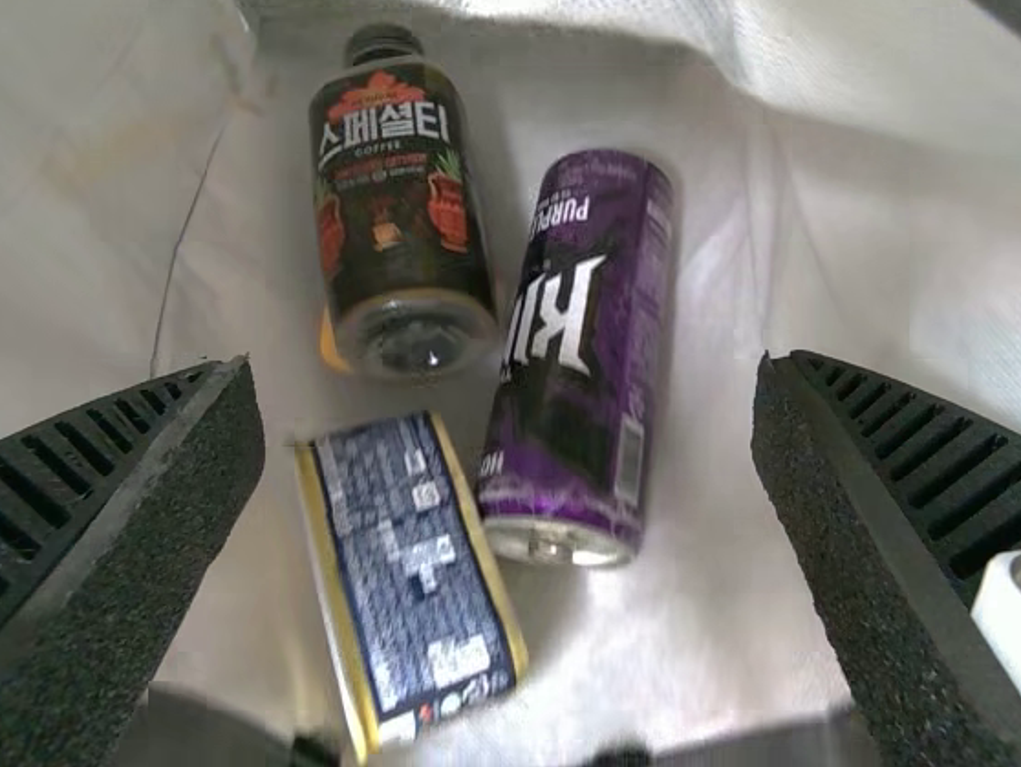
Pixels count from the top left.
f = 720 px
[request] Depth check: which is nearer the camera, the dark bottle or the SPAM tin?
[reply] the SPAM tin
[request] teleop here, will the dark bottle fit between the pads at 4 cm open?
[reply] nope
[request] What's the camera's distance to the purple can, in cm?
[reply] 23.8 cm
